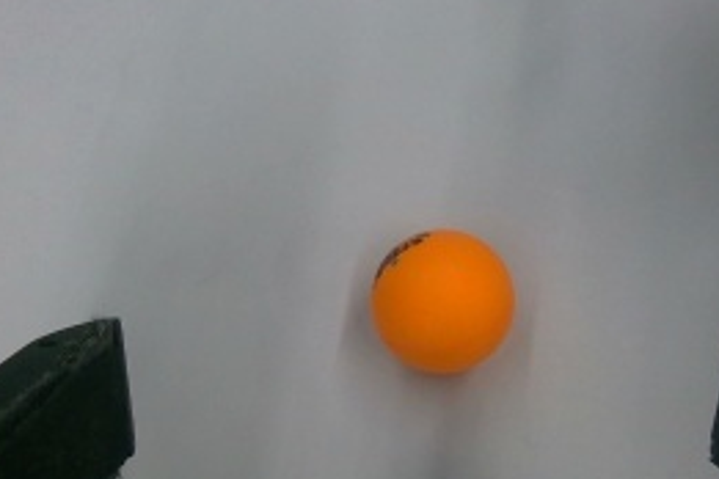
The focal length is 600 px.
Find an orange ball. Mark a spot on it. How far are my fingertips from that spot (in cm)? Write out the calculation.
Where the fingertips would meet: at (420, 339), depth ~ 11.4 cm
Orange ball: at (442, 301), depth ~ 15.3 cm
Forward = object depth - fingertip depth = 15.3 - 11.4 = 3.9 cm
Right of the fingertips ~ 0.9 cm
Down from the fingertips ~ -0.7 cm
Total distance = sqrt(forward**2 + right**2 + down**2) = sqrt(3.9**2 + 0.9**2 + (-0.7)**2) = 4.1 cm
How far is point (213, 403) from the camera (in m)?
0.193
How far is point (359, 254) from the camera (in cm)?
20.0
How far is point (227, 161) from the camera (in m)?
0.216
